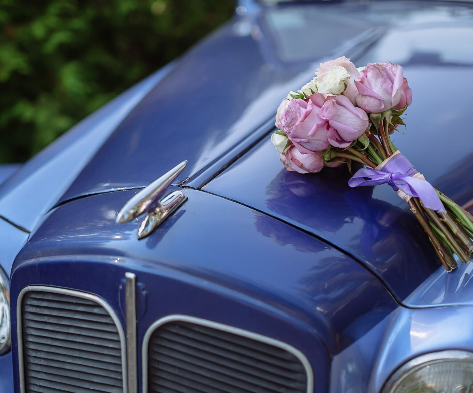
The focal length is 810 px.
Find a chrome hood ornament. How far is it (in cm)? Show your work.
Location: (154, 202)
Opposite edges: (116, 223), (187, 163)
Span in pixels = sqrt((187 - 116)^2 + (223 - 163)^2) = 93 px
Physical span ≈ 11.3 cm
Distance = focal length * physical span / span in pixels = 810 * 11.3 / 93 = 98.4 cm
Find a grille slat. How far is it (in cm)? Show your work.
Location: (225, 365)
Opposite edges: (153, 350), (302, 381)
Span in pixels = sqrt((302 - 153)^2 + (381 - 350)^2) = 152 px
Physical span ≈ 18.1 cm
Distance = focal length * physical span / span in pixels = 810 * 18.1 / 152 = 96.5 cm
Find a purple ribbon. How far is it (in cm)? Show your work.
Location: (399, 181)
Opposite edges: (359, 169), (444, 208)
Span in pixels = sqrt((444 - 359)^2 + (208 - 169)^2) = 94 px
Physical span ≈ 11.7 cm
Distance = focal length * physical span / span in pixels = 810 * 11.7 / 94 = 100.8 cm
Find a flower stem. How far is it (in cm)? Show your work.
Location: (432, 235)
Opposite edges: (410, 199), (452, 269)
Span in pixels = sqrt((452 - 410)^2 + (269 - 199)^2) = 82 px
Physical span ≈ 10.2 cm
Distance = focal length * physical span / span in pixels = 810 * 10.2 / 82 = 100.8 cm
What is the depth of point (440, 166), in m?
1.12
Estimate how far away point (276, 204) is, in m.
1.02
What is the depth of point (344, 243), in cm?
97.6
